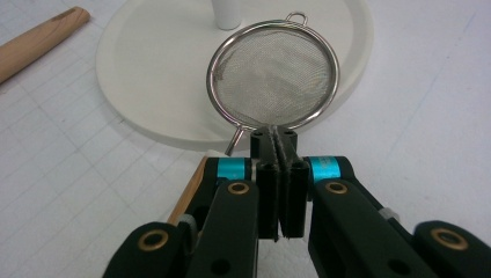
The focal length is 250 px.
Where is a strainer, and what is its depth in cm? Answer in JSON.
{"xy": [273, 74], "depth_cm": 14.5}
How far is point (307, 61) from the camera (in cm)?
14.0
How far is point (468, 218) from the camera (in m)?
0.118
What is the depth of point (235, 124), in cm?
11.2
